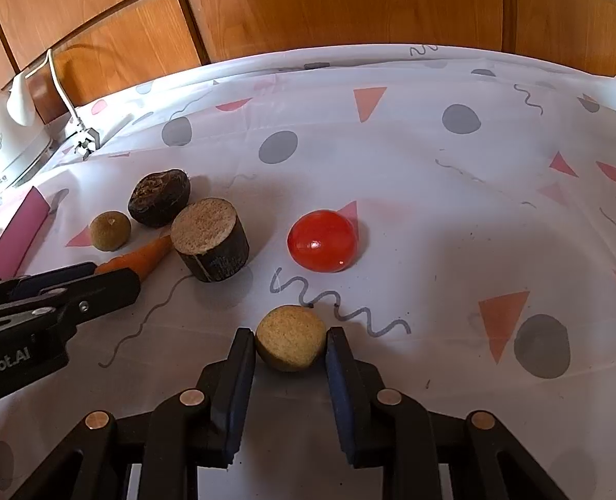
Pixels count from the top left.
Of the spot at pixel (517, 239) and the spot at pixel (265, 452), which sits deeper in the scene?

spot at pixel (517, 239)

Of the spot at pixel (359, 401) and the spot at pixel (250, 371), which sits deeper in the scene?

spot at pixel (250, 371)

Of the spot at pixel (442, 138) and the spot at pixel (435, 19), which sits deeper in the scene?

spot at pixel (435, 19)

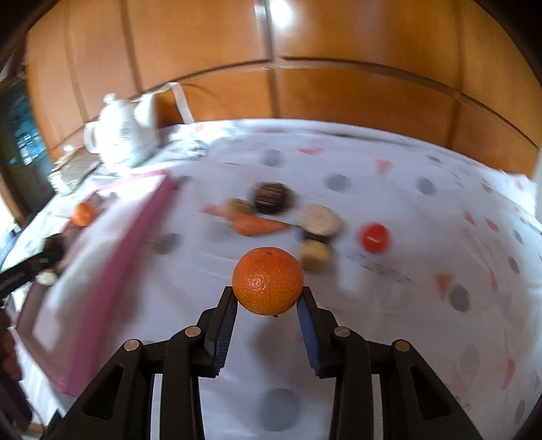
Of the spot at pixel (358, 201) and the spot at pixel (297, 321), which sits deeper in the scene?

spot at pixel (358, 201)

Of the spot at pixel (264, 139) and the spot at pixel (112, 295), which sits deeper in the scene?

spot at pixel (264, 139)

